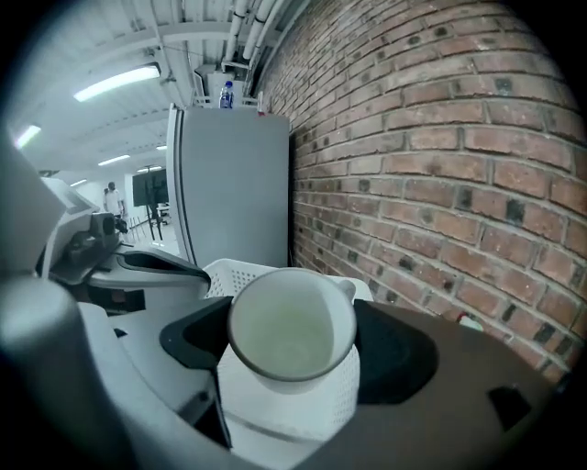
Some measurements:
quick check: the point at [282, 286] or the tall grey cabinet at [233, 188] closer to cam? In this photo, of the point at [282, 286] and the tall grey cabinet at [233, 188], the one closer to the camera is the point at [282, 286].
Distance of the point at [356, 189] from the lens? In camera coordinates, the point at [356, 189] has a depth of 400 mm.
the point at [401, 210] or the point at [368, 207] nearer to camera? When the point at [401, 210] and the point at [368, 207] are compared by distance to the camera, the closer is the point at [401, 210].
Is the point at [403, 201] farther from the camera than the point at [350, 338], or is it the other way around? From the camera's viewpoint, the farther of the point at [403, 201] and the point at [350, 338] is the point at [403, 201].
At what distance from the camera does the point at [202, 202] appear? The picture puts the point at [202, 202] at a depth of 527 mm.
